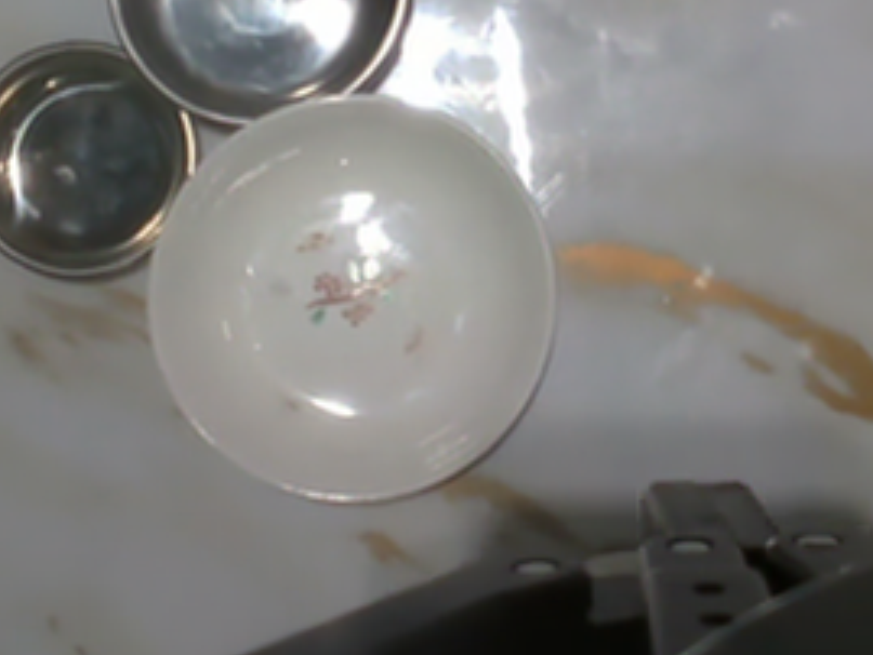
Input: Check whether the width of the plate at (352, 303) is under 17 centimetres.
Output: yes
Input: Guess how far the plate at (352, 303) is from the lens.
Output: about 38.1 centimetres
